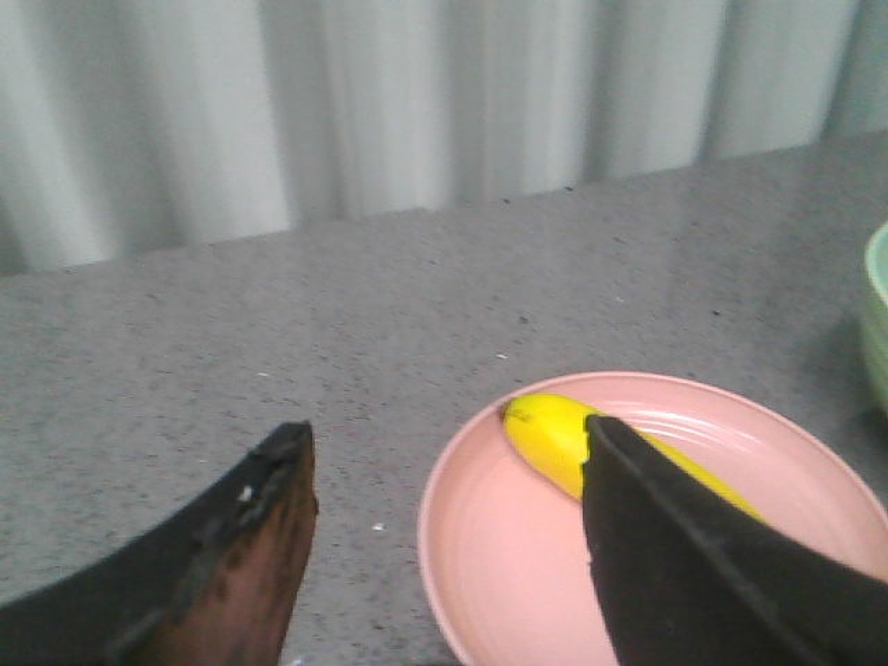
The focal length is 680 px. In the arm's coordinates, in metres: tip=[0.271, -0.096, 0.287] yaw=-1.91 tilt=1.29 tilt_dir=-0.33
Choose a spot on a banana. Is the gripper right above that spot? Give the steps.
Banana: pixel (548, 432)
Spot straight below the gripper: below the picture
Gap right in the picture ≈ 0.051 m
Gap up in the picture ≈ 0.154 m
Picture right, in the arm's axes = (cos(yaw), sin(yaw)) = (cos(-1.91), sin(-1.91)) = (-0.333, -0.943)
Picture up, in the arm's axes = (-sin(yaw), cos(yaw)) = (0.943, -0.333)
Move = gap right × picture right + gap up × picture up = 0.051 × (-0.333, -0.943) + 0.154 × (0.943, -0.333) = (0.128, -0.099) m
Goal = tip + move = (0.271, -0.096) + (0.128, -0.099) = (0.399, -0.195) m
Distance to move = √(0.128² + (-0.099)²) = 0.162 m
Lined up (within 0.02 m)? 0.162 ≥ 0.02, so no
